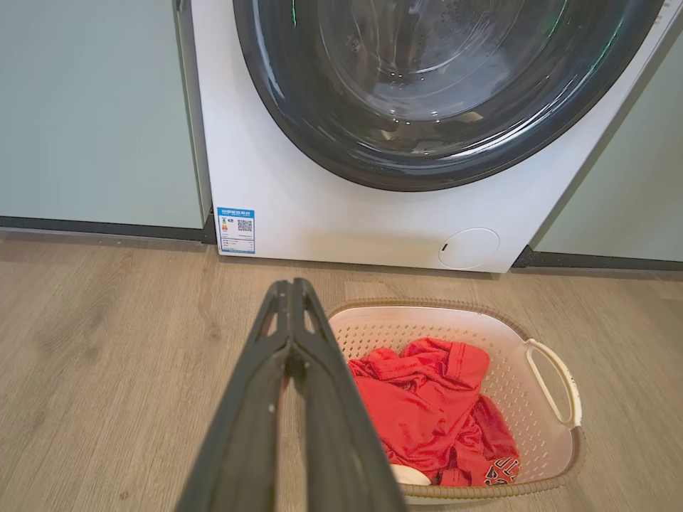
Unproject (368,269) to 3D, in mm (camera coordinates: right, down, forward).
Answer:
(57, 28, 756)

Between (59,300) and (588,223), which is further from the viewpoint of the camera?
(588,223)

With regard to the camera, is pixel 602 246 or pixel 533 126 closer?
pixel 533 126

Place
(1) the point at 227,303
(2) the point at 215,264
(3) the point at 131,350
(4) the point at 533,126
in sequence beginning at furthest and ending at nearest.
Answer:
1. (2) the point at 215,264
2. (1) the point at 227,303
3. (3) the point at 131,350
4. (4) the point at 533,126

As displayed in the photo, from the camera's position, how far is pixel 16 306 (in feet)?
1.847

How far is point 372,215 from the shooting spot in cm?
63.5

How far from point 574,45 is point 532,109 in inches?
3.25

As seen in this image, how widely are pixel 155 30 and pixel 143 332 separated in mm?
465

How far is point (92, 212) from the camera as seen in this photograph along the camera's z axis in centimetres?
60.2

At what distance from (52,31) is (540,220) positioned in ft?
2.698

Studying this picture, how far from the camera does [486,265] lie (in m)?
0.757

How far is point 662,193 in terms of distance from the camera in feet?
2.226

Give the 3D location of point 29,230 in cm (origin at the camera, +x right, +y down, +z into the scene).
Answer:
(-69.5, -5.7, 69.0)

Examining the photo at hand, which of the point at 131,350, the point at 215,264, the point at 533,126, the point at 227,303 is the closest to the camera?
the point at 533,126

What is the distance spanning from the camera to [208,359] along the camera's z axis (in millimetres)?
554

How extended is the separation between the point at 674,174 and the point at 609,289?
295mm

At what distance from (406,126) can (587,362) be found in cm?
55.0

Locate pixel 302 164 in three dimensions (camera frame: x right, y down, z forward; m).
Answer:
(-0.063, -0.146, 0.550)

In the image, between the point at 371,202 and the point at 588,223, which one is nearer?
the point at 371,202

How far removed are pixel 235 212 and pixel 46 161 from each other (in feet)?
1.064

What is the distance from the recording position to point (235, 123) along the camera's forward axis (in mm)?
495

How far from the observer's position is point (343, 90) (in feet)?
1.574

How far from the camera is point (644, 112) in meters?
0.559
